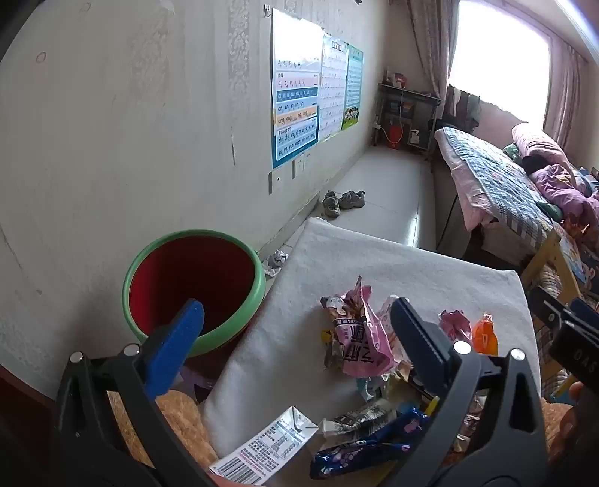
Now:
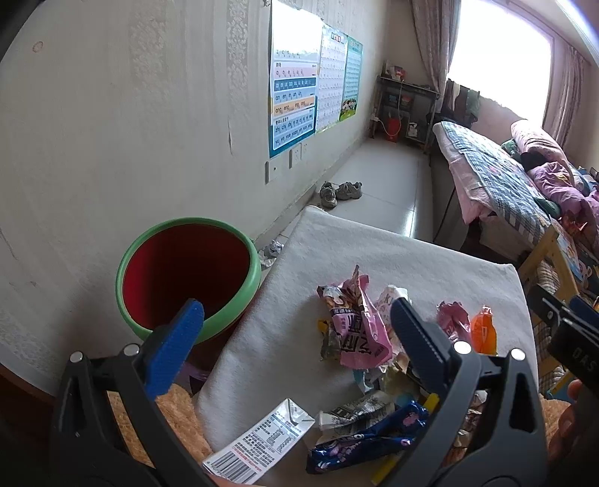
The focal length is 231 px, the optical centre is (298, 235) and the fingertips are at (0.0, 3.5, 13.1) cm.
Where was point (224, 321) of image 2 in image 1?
[230, 331]
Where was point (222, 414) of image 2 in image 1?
[228, 422]
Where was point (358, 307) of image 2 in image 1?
[361, 318]
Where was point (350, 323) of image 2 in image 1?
[353, 333]
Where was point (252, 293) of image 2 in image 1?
[257, 303]
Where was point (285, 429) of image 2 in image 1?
[289, 435]
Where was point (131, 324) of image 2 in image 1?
[137, 333]
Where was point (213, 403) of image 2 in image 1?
[219, 411]
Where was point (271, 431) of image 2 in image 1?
[276, 437]
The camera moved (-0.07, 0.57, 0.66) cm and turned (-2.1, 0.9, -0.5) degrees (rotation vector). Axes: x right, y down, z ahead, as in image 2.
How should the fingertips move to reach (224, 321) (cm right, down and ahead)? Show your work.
In image 1: (230, 331)
Lens distortion: small
Without the rotation = (230, 331) rotated by (2.1, -0.9, 0.5) degrees = (226, 321)
Parallax in x = 226 - 224 = 2 px, too small to triangulate
Depth by eye: about 24.8 cm
Right of the camera: about -8.6 cm
Down from the camera: about 10.2 cm
Offset = (right, down, depth) - fingertips = (-8.6, 10.2, 24.8) - (0.0, 3.5, 13.1) = (-8.6, 6.7, 11.7) cm
Would the fingertips close on that exact spot? no
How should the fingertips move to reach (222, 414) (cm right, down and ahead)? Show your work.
In image 1: (228, 422)
Lens distortion: too large to triangulate
Depth by eye: about 18.7 cm
Right of the camera: about -8.3 cm
Down from the camera: about 19.7 cm
Offset = (right, down, depth) - fingertips = (-8.3, 19.7, 18.7) - (0.0, 3.5, 13.1) = (-8.3, 16.2, 5.6) cm
Would the fingertips close on that exact spot? no
